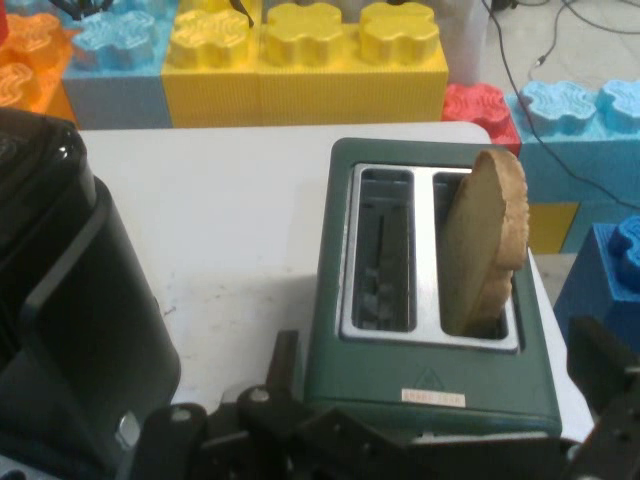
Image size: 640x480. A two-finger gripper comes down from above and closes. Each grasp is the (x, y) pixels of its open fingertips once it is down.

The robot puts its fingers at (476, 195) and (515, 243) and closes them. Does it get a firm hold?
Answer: No

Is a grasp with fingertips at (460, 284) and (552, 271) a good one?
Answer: Yes

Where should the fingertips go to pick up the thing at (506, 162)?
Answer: [[458, 216], [531, 220]]

